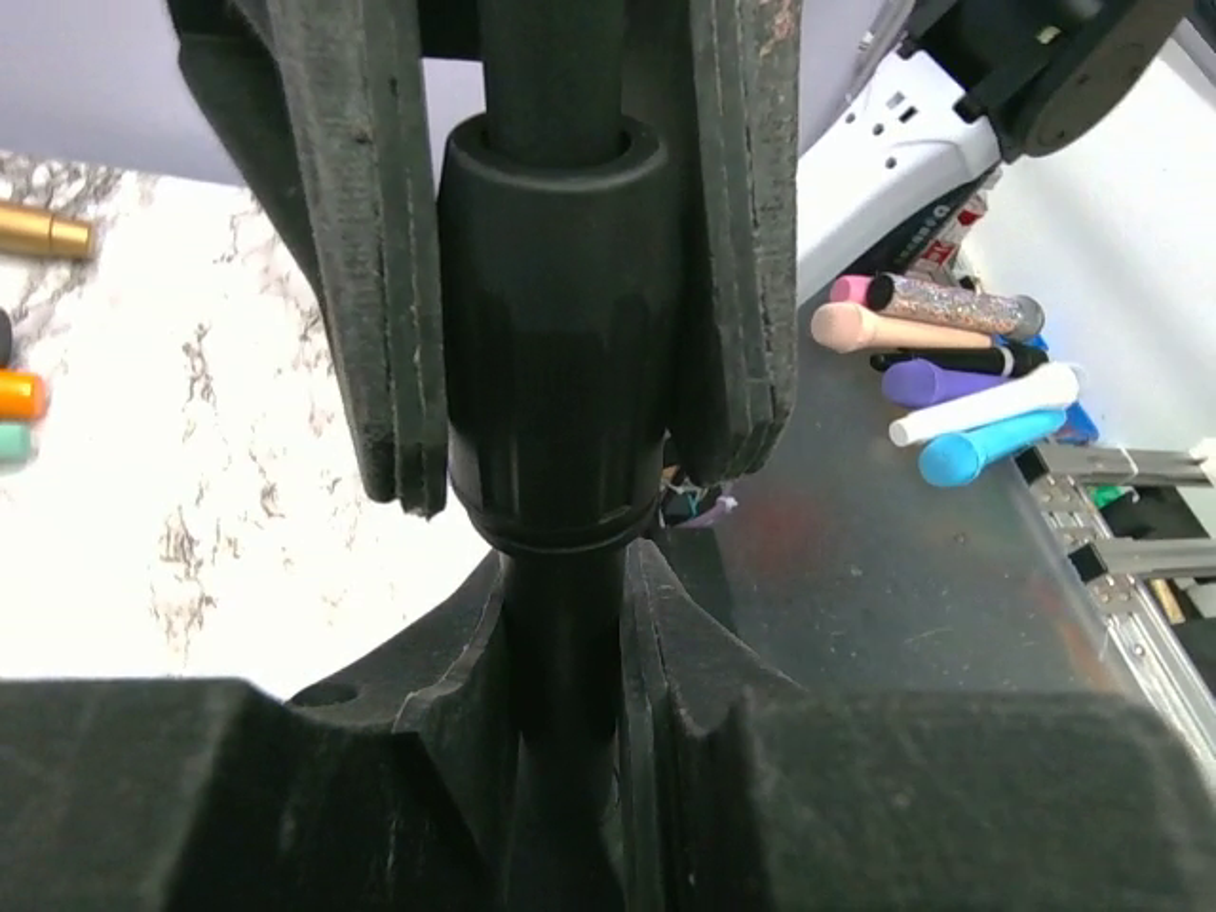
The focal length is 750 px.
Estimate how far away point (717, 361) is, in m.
0.07
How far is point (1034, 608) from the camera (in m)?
0.65
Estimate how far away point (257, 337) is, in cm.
52.1
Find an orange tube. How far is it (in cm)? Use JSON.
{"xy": [23, 390], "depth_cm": 41.8}
